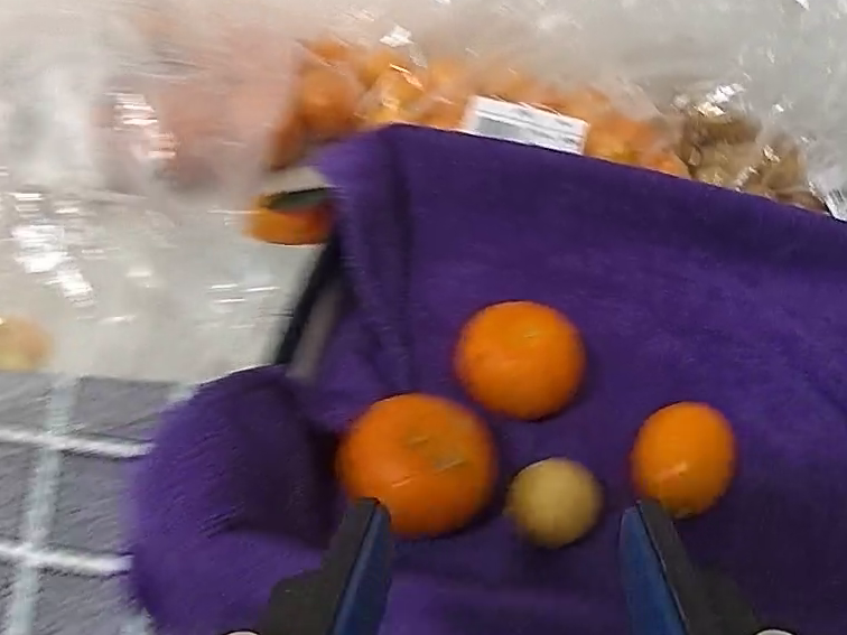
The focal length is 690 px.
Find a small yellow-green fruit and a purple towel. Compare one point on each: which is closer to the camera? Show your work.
Small yellow-green fruit: pixel (554, 503), depth ~ 18.8 cm
Purple towel: pixel (742, 293), depth ~ 29.4 cm
Comparison: 18.8 < 29.4
Closer: small yellow-green fruit
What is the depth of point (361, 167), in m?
0.261
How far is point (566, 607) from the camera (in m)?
0.152
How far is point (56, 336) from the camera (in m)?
0.211
